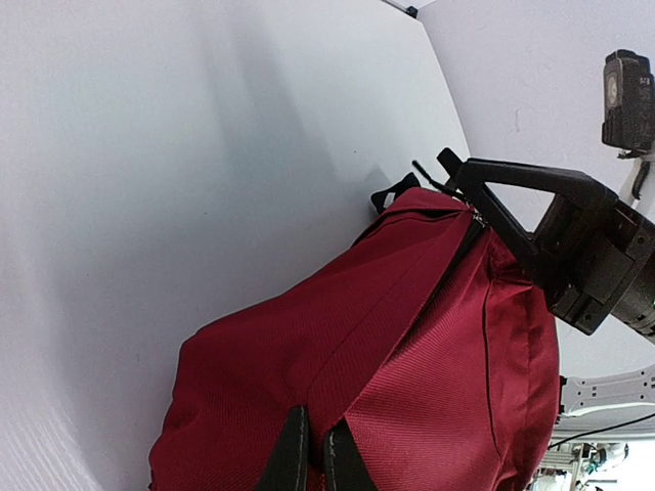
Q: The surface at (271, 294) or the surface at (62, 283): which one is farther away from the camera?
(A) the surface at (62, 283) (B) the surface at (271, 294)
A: (B)
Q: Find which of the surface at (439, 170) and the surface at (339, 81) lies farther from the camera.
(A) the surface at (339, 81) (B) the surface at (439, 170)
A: (B)
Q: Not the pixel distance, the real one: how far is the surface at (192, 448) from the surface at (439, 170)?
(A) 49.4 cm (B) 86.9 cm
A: (A)
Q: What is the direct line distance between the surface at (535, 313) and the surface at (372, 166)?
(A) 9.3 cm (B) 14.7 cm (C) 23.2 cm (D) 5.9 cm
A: (C)
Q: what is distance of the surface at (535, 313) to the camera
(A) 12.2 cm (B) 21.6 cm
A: (B)
